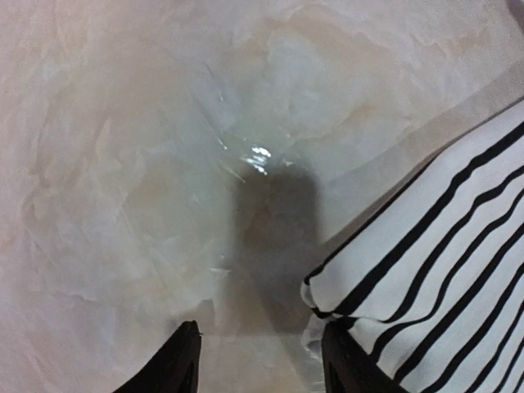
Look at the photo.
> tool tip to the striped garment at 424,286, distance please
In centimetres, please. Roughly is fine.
approx 7 cm
